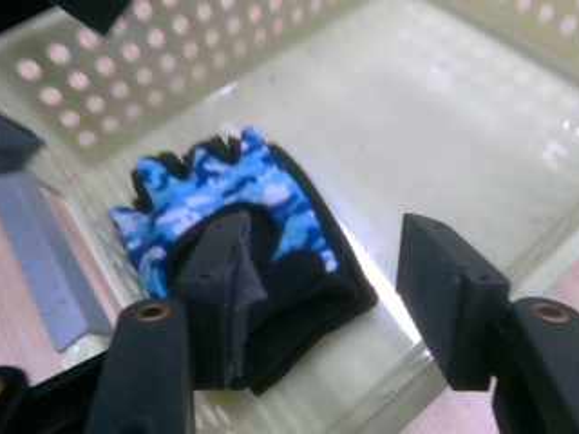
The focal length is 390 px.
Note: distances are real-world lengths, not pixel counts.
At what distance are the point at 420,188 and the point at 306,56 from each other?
121mm

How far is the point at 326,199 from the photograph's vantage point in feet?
0.690

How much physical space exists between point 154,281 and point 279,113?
13.0 cm

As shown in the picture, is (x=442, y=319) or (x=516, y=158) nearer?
(x=442, y=319)

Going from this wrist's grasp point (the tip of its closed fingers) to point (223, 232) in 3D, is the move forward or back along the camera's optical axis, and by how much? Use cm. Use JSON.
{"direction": "back", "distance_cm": 2.0}

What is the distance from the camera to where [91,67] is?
0.640 ft

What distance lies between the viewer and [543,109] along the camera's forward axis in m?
0.224

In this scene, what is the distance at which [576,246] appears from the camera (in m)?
0.103

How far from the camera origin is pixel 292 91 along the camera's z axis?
0.815 feet

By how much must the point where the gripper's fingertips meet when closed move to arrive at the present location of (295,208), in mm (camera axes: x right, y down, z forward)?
(-6, -12, 69)

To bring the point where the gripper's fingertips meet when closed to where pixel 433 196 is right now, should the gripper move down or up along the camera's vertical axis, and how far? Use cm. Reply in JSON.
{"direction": "up", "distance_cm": 1.9}

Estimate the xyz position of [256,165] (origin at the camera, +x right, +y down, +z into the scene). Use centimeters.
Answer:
(-1.7, -2.6, 19.6)

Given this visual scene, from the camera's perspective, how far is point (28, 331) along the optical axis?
19.3 centimetres

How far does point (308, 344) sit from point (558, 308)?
0.351ft

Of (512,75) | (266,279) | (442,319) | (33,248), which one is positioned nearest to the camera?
(442,319)

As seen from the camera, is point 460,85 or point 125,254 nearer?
point 125,254

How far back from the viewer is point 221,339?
0.072 meters

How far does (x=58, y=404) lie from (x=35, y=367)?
15.4 centimetres

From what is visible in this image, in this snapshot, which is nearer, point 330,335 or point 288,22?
point 330,335

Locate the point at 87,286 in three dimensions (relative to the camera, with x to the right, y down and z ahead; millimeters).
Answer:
(-61, 21, 118)

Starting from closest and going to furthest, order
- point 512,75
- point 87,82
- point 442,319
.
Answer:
point 442,319 → point 87,82 → point 512,75

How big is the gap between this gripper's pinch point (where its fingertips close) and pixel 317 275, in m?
0.049

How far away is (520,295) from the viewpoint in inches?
3.88

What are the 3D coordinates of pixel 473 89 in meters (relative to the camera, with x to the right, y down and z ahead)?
(0.110, -0.077, 0.236)

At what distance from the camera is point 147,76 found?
217mm

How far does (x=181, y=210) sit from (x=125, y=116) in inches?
3.25

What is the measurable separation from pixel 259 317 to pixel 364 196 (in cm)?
9.2
